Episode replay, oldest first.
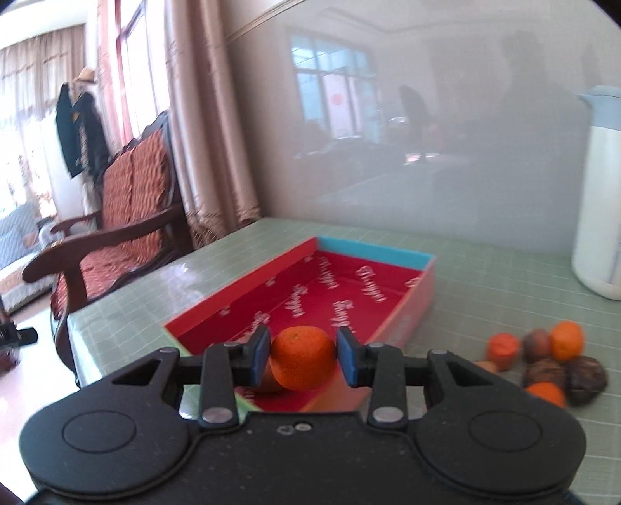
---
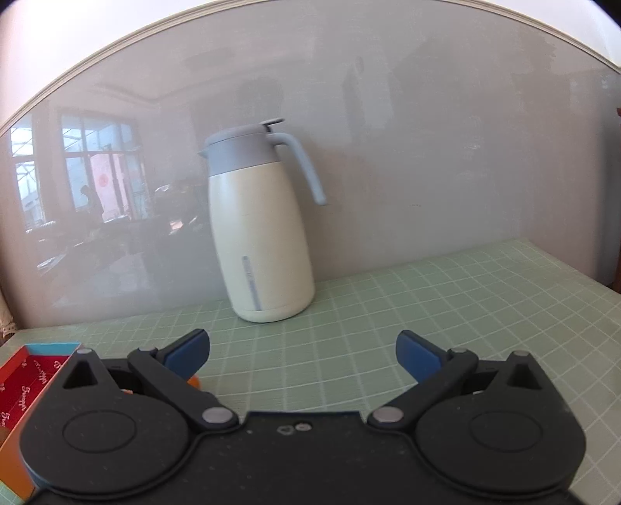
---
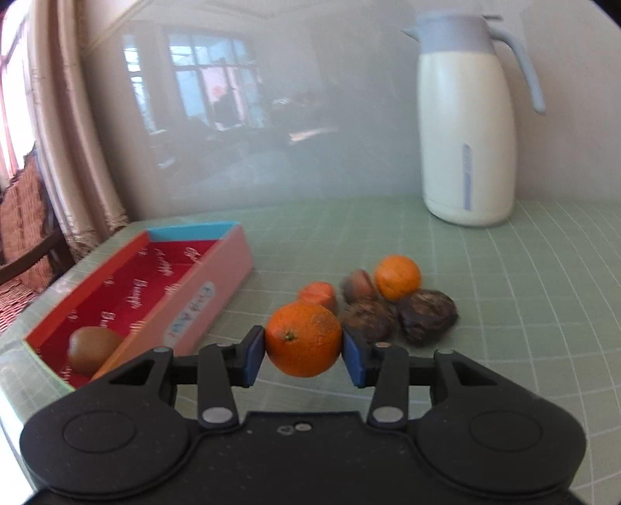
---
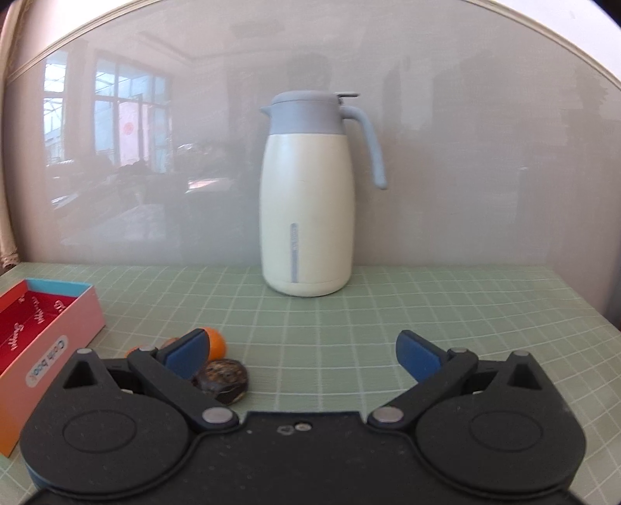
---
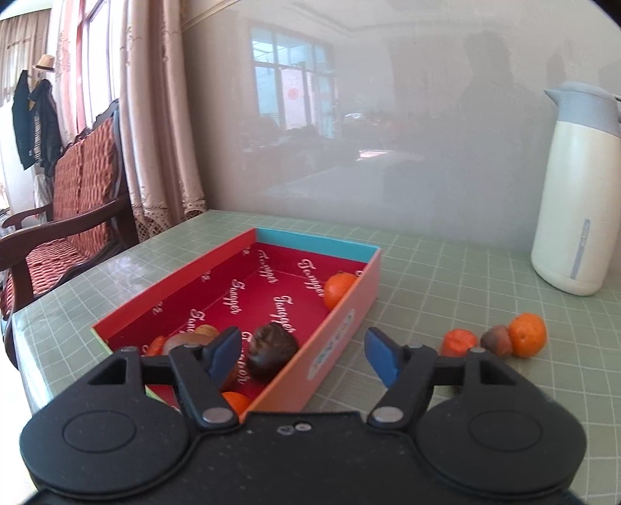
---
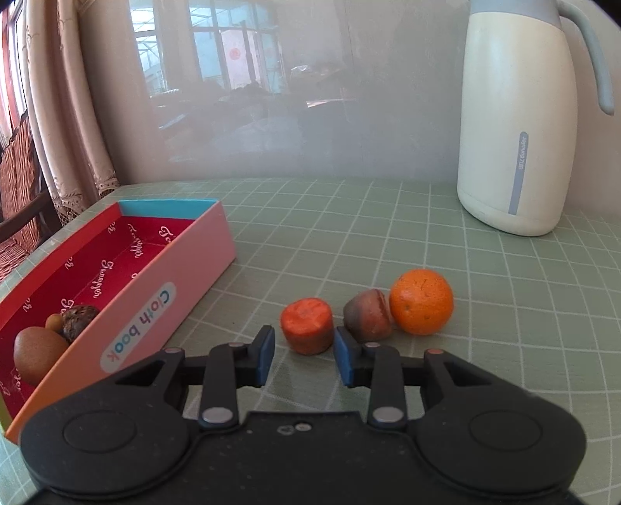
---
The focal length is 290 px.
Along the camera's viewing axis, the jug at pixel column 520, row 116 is 16.7 cm out.
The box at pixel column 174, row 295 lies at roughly 19.2 cm from the camera.
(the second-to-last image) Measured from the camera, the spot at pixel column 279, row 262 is 37.2 cm away.
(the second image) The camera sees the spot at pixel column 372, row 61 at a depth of 40.2 cm.
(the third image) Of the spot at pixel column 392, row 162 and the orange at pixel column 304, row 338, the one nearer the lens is the orange at pixel column 304, row 338.
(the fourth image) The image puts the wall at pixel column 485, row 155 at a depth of 42.0 cm.
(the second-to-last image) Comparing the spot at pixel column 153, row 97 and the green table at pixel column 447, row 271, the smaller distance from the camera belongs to the green table at pixel column 447, row 271.
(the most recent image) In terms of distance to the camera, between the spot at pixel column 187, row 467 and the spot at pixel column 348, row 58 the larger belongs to the spot at pixel column 348, row 58.
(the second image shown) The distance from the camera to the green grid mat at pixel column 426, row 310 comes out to 35.1 cm.
